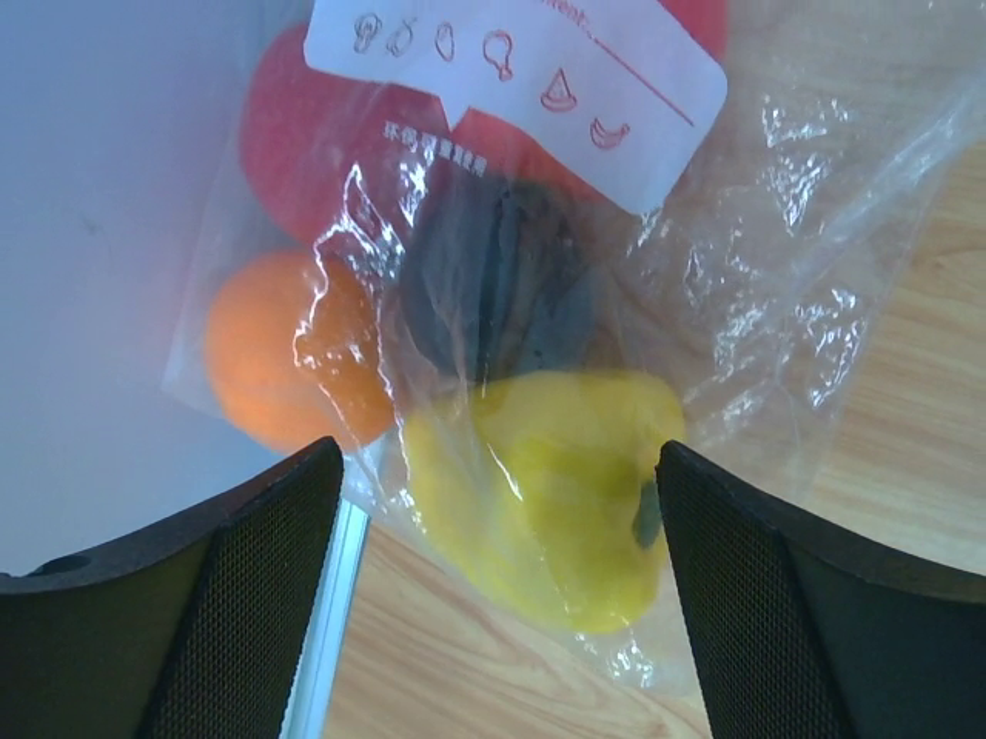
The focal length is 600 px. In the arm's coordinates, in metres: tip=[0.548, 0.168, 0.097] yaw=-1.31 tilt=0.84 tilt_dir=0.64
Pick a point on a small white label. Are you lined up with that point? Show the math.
Small white label: at (604, 80)
Where the gripper would land if lowered straight down: (513, 448)
Gap right in the image ≈ 0.024 m
Gap up in the image ≈ 0.087 m
Image right, in the arm's axes = (cos(yaw), sin(yaw)) = (cos(-1.31), sin(-1.31)) = (0.258, -0.966)
Image up, in the arm's axes = (-sin(yaw), cos(yaw)) = (0.966, 0.258)
Move = gap right × image right + gap up × image up = 0.024 × (0.258, -0.966) + 0.087 × (0.966, 0.258) = (0.090, -0.001) m
New position = tip + move = (0.548, 0.168) + (0.090, -0.001) = (0.638, 0.167) m
Distance to move = √(0.090² + (-0.001)²) = 0.090 m
Lined up (within 0.02 m)? 0.090 ≥ 0.02, so no
